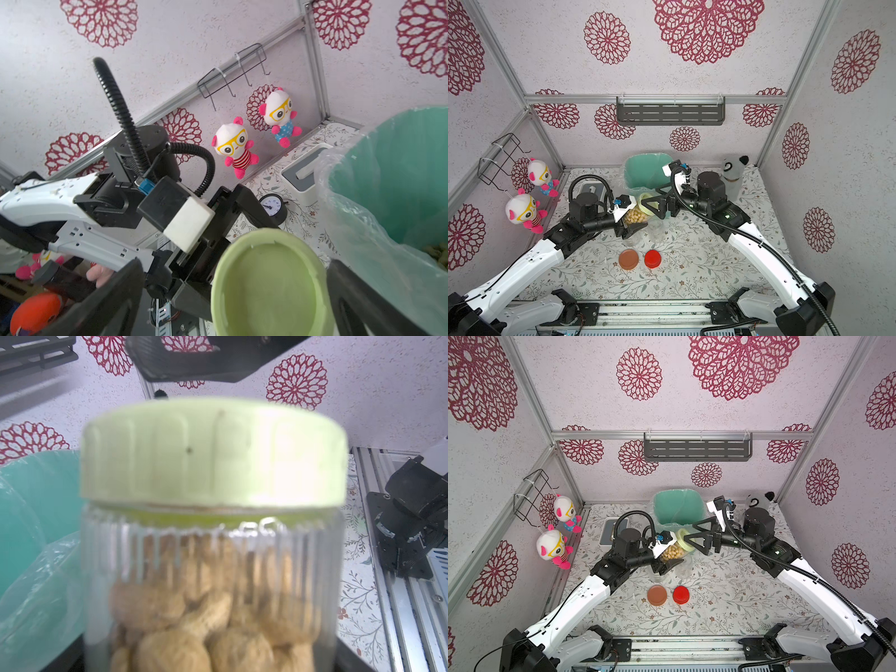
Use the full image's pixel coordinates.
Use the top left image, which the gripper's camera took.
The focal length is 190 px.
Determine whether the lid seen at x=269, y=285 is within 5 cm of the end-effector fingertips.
Yes
